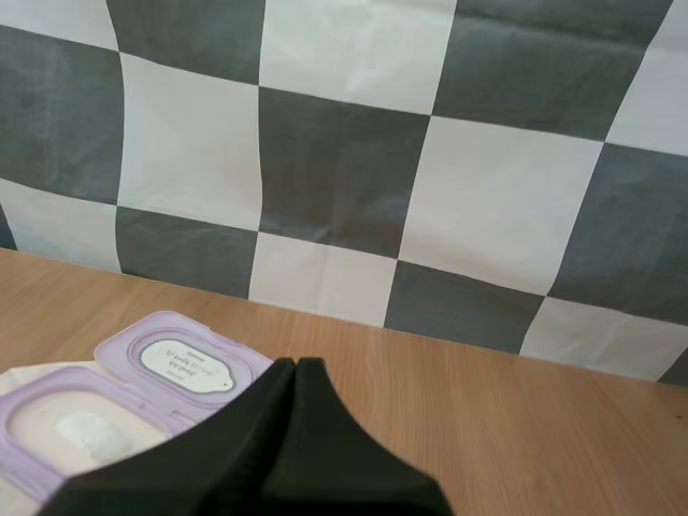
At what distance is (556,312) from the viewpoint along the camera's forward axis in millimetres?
439

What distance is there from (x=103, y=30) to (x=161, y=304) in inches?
10.67

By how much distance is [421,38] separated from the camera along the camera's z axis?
0.341 metres

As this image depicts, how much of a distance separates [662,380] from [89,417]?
21.57 inches

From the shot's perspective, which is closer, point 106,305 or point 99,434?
point 99,434

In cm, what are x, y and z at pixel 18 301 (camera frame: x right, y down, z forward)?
(-32.0, 3.8, 40.2)

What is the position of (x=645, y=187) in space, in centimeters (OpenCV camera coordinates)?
(26.8, -6.7, 37.0)

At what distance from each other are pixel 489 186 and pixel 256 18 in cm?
25.6

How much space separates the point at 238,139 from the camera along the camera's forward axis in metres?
0.412

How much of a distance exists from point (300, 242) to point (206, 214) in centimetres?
10.7

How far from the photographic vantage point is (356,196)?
0.422m

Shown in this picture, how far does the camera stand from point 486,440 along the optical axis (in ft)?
1.156

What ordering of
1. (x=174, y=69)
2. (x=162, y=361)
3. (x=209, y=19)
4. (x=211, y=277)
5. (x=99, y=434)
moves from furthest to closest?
1. (x=211, y=277)
2. (x=174, y=69)
3. (x=209, y=19)
4. (x=162, y=361)
5. (x=99, y=434)

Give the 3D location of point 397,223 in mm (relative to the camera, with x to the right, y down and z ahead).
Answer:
(52, -40, 427)

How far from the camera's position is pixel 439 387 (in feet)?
1.321

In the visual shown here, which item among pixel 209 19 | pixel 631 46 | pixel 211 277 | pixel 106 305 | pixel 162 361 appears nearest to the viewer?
pixel 162 361

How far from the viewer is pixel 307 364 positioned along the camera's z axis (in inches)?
4.37

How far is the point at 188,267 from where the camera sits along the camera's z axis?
47.3 centimetres

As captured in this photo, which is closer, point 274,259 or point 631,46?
point 631,46

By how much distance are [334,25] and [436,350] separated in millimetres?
333

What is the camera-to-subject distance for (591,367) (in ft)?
1.532

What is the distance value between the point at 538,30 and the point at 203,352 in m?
0.354

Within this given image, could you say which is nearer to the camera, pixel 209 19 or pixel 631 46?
pixel 631 46
